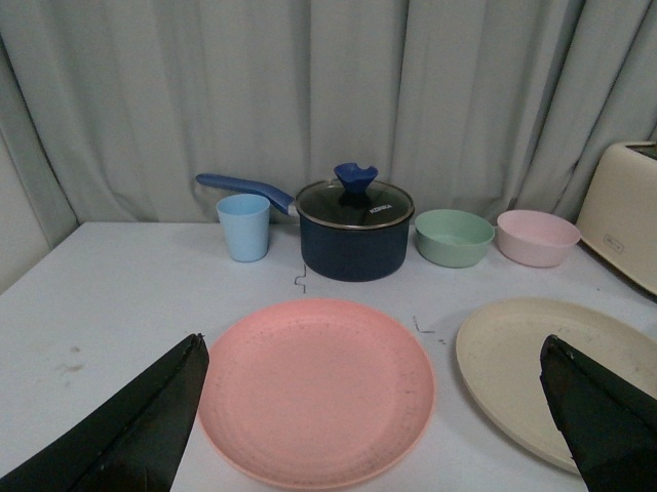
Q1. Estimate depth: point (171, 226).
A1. 0.707 m

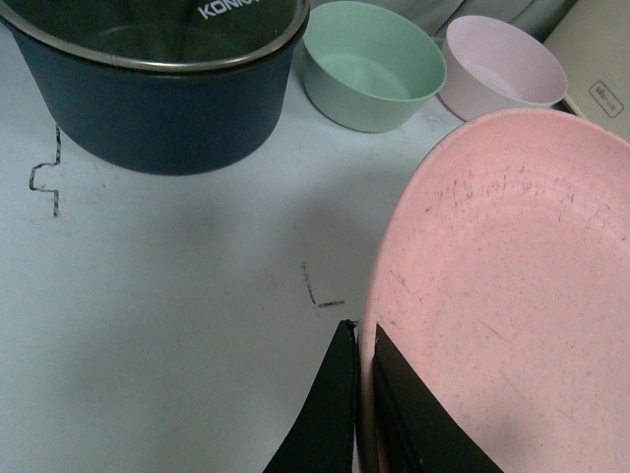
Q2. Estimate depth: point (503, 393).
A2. 0.127 m

